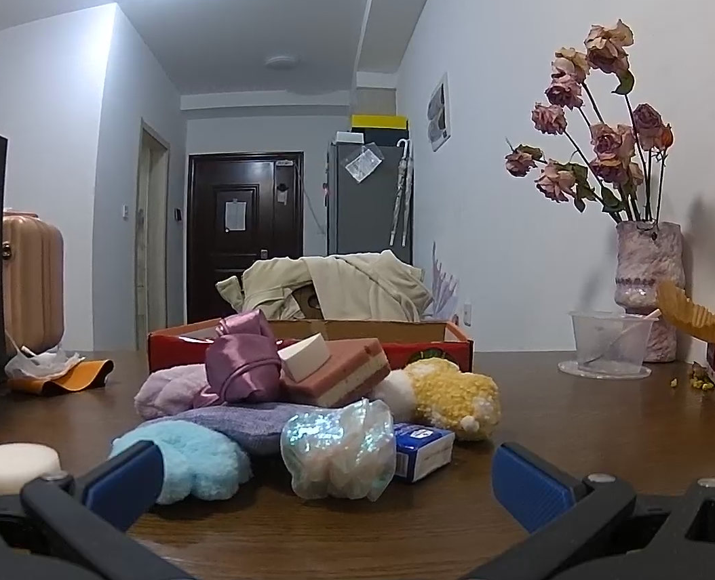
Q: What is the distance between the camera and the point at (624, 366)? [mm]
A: 648 mm.
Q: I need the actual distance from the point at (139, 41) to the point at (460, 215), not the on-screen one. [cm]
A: 280.1 cm.
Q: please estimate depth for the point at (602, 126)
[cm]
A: 72.6 cm.
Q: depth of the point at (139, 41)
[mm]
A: 3249 mm.
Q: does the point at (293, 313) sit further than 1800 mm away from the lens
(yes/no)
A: No.
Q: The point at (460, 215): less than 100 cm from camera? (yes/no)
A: No.
